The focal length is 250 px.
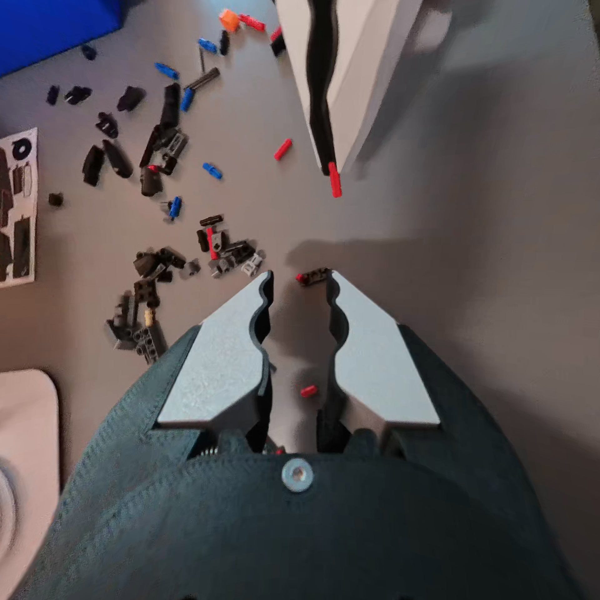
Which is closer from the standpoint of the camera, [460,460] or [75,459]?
[460,460]

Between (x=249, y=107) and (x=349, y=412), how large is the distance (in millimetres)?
219

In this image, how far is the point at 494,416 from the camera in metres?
0.136

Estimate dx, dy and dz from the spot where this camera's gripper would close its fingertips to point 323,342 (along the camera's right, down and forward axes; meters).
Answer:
(0.015, 0.043, 0.010)

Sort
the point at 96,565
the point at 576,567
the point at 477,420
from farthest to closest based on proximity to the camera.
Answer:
the point at 576,567, the point at 477,420, the point at 96,565

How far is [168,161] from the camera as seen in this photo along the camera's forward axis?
19.4 cm

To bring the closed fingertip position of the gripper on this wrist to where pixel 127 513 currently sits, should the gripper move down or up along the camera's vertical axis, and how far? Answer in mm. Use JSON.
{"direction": "down", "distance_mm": 53}

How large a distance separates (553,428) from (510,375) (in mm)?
31

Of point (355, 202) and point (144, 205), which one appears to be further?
point (144, 205)

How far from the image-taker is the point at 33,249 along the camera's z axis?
0.759 feet

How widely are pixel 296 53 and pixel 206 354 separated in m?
0.120

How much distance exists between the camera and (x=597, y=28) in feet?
0.484

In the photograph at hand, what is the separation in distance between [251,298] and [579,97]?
0.209m

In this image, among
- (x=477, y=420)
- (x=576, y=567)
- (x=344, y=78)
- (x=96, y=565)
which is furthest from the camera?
(x=576, y=567)

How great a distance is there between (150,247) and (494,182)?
240 millimetres

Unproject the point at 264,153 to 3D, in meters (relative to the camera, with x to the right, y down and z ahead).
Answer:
(-0.026, -0.107, 0.183)

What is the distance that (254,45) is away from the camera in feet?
0.631

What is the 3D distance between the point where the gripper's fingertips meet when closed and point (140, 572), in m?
0.129

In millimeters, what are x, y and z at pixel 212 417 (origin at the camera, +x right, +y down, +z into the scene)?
(-22, 29, 63)

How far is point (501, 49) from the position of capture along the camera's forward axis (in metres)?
0.150

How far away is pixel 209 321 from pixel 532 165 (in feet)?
0.624

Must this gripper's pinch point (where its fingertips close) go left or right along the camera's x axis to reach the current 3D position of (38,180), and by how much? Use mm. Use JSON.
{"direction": "left", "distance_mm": 247}

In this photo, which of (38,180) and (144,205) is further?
(38,180)

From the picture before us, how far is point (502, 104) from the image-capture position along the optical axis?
5.81 inches

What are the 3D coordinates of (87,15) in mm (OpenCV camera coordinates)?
(-181, -242, 214)

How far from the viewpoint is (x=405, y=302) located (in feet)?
0.499

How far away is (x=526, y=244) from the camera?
0.139 metres
